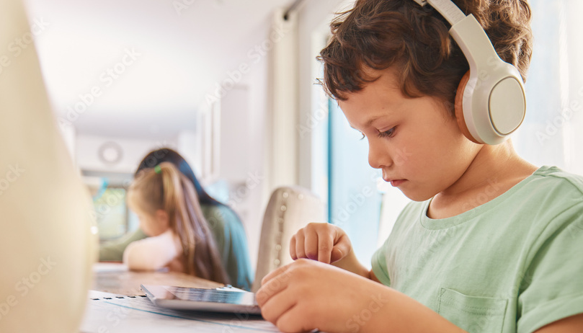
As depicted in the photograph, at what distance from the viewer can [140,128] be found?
639cm

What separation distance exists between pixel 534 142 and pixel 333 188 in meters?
1.57

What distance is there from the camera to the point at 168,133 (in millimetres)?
6831

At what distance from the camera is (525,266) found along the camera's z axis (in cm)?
52

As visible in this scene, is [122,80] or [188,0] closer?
[188,0]

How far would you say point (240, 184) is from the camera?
168 inches

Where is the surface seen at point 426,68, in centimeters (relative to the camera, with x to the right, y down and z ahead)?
(19, -14, 64)

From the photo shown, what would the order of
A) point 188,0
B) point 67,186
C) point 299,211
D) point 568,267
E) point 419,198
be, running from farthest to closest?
point 188,0
point 299,211
point 419,198
point 568,267
point 67,186

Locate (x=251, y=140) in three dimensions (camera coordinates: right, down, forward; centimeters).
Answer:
(-38, -25, 426)

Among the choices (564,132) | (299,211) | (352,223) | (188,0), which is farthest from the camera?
(188,0)

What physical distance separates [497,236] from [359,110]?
0.84 feet

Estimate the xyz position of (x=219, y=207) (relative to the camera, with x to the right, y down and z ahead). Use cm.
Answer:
(-38, 22, 241)

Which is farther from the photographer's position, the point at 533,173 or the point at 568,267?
the point at 533,173

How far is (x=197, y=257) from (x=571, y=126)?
157 centimetres

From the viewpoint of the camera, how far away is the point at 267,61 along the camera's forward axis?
3.22 meters

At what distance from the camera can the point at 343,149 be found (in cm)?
255

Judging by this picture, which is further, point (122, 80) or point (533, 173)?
point (122, 80)

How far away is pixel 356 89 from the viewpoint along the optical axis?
68 centimetres

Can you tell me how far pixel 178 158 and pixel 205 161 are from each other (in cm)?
237

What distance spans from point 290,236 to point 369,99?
1028mm

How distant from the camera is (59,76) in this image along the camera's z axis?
13.5 feet

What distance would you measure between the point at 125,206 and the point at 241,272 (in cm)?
576

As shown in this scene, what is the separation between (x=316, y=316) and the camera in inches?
14.6
